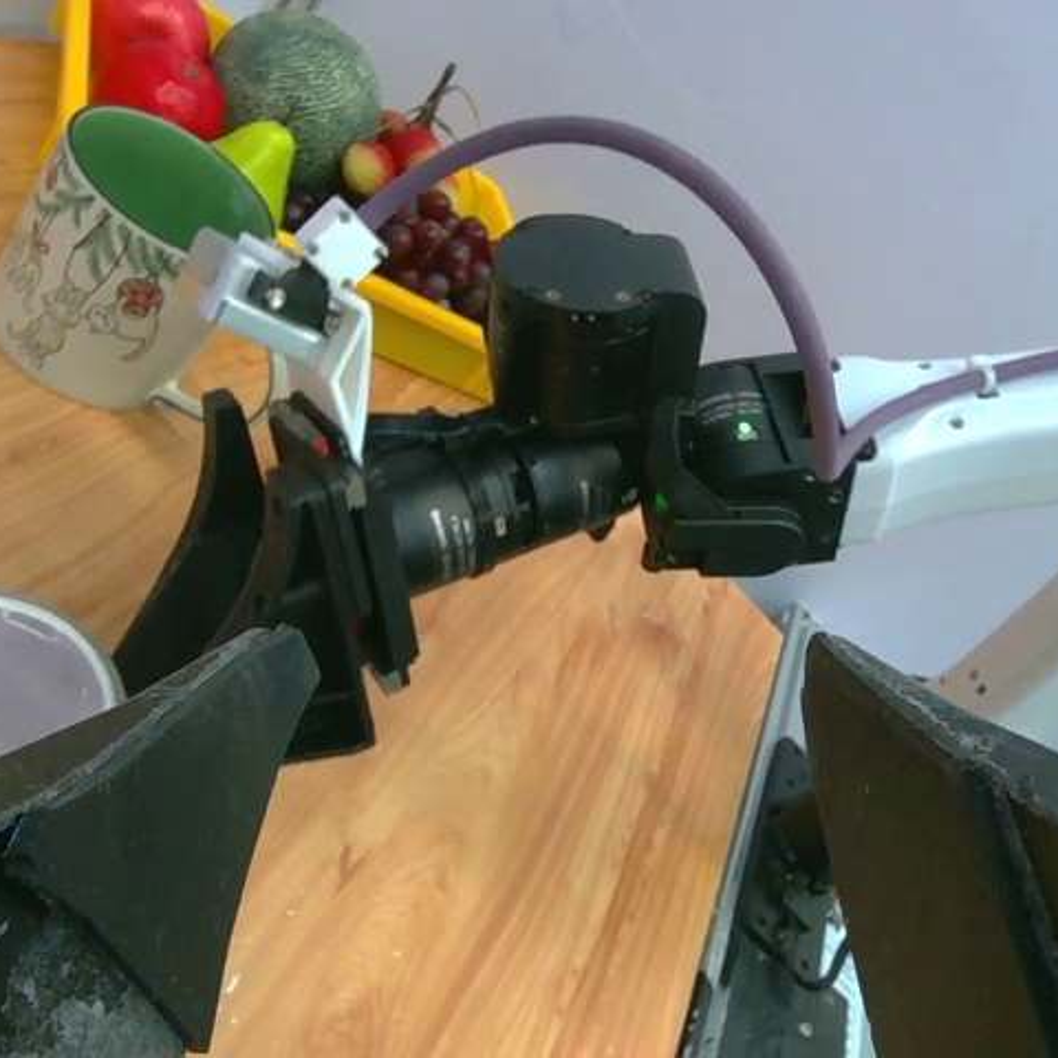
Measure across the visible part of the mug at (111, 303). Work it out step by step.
Real span ≈ 14.5 cm
Edge pixels: (73, 399), (182, 130)
Span in pixels = sqrt((182 - 73)^2 + (399 - 130)^2) = 290 px
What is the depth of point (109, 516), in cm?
45.1
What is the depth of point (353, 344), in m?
0.294
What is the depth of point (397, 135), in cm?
66.2
